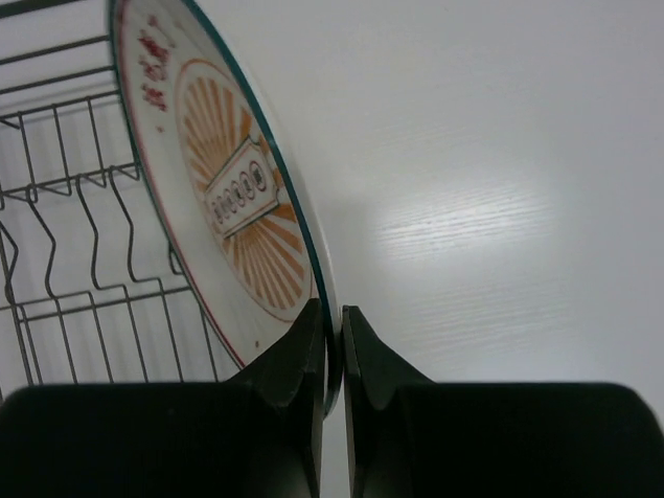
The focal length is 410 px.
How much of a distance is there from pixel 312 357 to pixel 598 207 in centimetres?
33.8

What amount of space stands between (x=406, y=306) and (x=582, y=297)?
150 millimetres

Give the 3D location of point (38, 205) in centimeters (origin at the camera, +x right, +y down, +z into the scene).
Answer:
(-26.3, -3.9, 36.9)

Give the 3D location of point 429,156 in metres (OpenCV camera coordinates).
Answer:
(0.083, -0.079, 0.349)

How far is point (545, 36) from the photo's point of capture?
13.42 inches

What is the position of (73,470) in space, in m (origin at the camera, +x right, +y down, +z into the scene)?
(-0.019, 0.016, 0.030)

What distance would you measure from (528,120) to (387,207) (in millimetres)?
139

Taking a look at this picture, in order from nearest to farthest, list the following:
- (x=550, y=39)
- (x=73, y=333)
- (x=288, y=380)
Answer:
(x=288, y=380), (x=550, y=39), (x=73, y=333)

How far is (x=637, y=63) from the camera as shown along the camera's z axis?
1.103 ft

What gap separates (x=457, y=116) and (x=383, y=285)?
0.513ft

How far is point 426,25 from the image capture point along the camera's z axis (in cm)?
34.7

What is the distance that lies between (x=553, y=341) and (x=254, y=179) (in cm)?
30.6

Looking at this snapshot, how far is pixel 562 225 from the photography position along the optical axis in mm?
343

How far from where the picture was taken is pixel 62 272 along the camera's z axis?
1.208ft

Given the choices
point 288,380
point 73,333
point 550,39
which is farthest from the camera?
point 73,333

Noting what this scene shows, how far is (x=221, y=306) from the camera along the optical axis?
0.244 m

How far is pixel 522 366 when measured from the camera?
1.142ft

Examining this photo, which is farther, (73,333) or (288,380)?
(73,333)

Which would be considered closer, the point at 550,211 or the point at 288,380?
the point at 288,380

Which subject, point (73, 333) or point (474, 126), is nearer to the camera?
point (474, 126)

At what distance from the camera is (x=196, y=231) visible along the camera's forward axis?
0.762 feet

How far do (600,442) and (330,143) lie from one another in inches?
13.43

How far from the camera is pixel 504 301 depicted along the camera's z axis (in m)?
0.348
